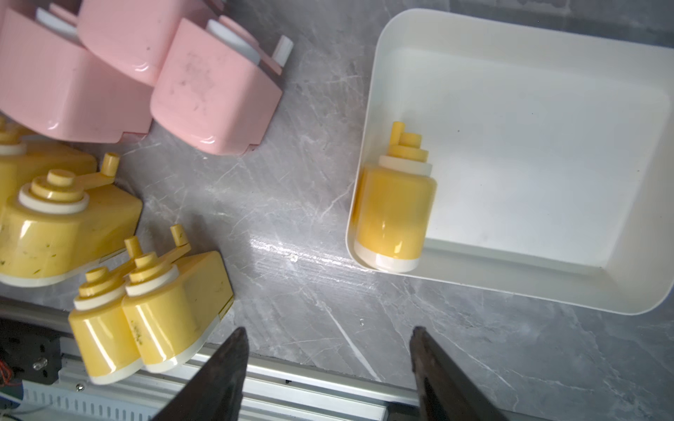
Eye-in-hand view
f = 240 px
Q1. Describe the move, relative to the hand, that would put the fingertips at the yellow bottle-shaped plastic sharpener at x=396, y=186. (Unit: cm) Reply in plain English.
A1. The fingertips will meet the yellow bottle-shaped plastic sharpener at x=396, y=186 after a gripper-frame move of 3.9 centimeters to the right, 3.4 centimeters up and 7.1 centimeters forward.

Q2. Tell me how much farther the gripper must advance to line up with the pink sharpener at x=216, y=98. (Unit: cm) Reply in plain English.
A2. The along-axis distance from the fingertips to the pink sharpener at x=216, y=98 works out to 9.5 centimeters.

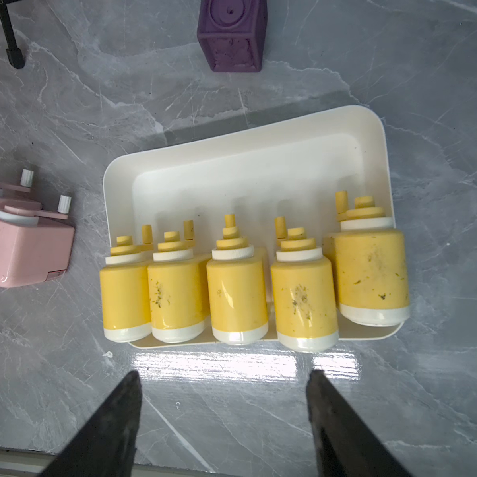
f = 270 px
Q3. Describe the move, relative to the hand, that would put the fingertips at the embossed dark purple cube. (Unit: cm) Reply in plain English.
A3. The fingertips will meet the embossed dark purple cube after a gripper-frame move of 0.4 centimeters to the right, 13.9 centimeters up and 22.9 centimeters forward.

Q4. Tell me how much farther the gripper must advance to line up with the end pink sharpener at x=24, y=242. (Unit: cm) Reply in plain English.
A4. The along-axis distance from the fingertips to the end pink sharpener at x=24, y=242 works out to 17.5 centimeters.

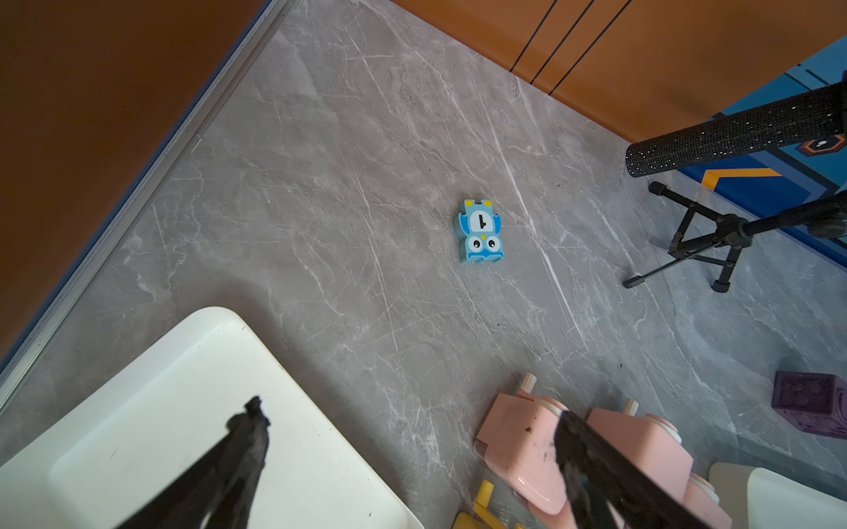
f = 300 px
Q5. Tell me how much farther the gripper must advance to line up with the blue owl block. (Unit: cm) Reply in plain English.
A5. The along-axis distance from the fingertips to the blue owl block works out to 26.3 centimeters.

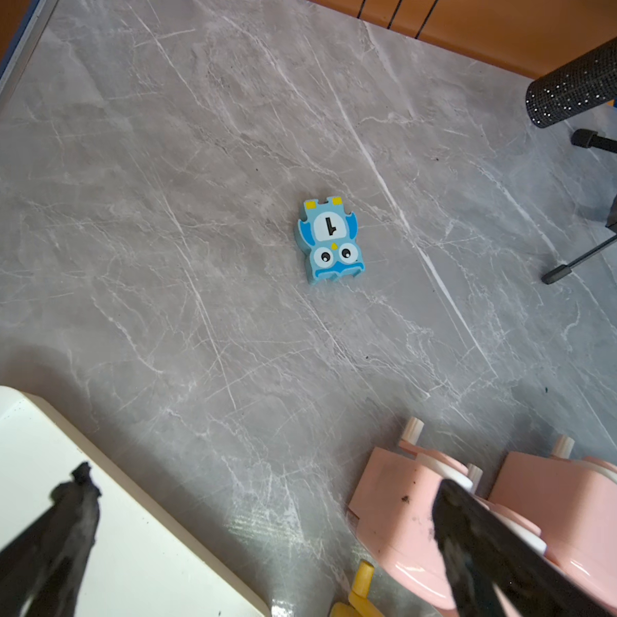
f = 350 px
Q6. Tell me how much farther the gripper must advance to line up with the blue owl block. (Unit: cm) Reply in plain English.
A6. The along-axis distance from the fingertips to the blue owl block works out to 23.8 centimeters.

